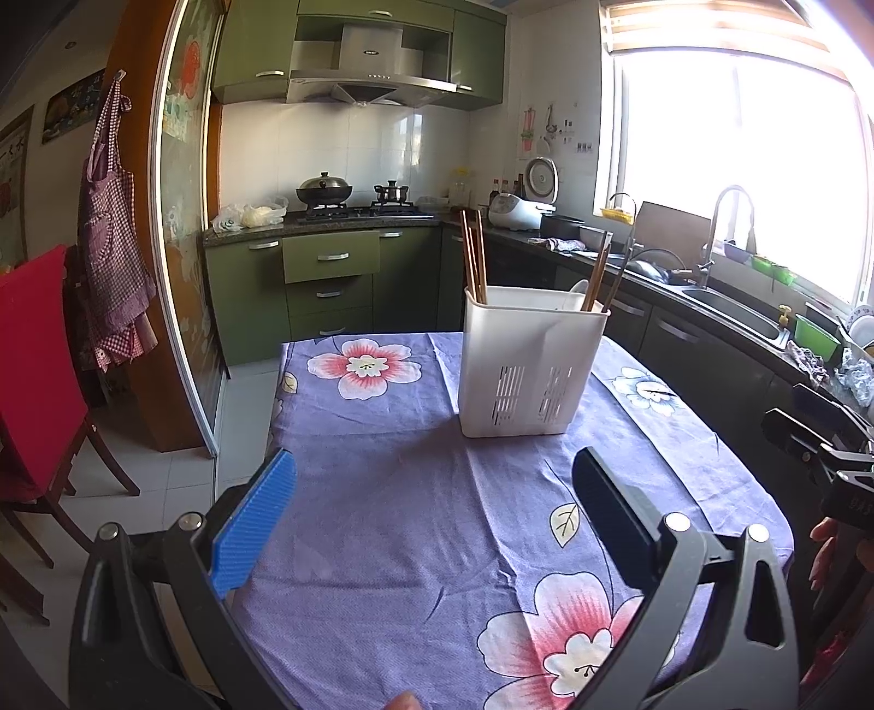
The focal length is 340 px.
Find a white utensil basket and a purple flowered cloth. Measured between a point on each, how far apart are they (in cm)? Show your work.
White utensil basket: pixel (529, 348), depth ≈ 31.3 cm
Purple flowered cloth: pixel (435, 563), depth ≈ 23.3 cm
Difference across the image ≈ 19.5 cm
Depth difference = 31.3 − 23.3 = 8.0 cm
Distance = √(difference across the image² + depth difference²) = √(19.5² + 8.0²) = 21.1 cm
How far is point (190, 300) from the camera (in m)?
1.12
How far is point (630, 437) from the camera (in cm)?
37.4
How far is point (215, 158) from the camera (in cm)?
141.6
